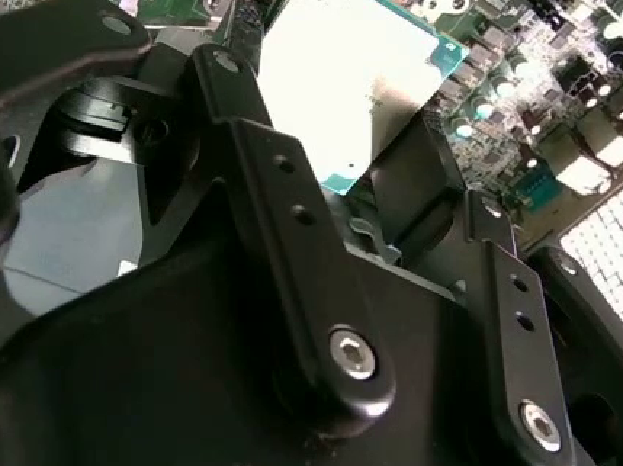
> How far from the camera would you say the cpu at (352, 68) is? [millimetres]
164 mm.
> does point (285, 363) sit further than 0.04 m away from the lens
Yes.
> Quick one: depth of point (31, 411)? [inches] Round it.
2 in.
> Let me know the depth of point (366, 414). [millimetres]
67 mm.
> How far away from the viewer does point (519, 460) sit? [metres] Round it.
0.08 m.
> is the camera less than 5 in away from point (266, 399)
Yes.
